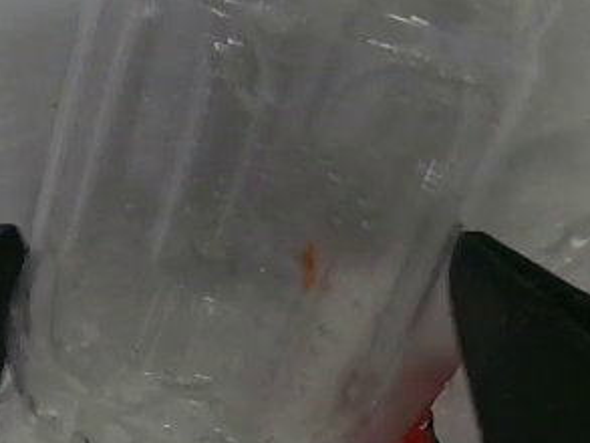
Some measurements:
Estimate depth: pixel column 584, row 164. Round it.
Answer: 16cm
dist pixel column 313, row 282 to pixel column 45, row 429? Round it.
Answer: 7cm
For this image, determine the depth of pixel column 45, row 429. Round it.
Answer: 17cm
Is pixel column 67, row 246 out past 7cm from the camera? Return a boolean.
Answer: true
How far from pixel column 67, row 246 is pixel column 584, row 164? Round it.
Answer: 11cm
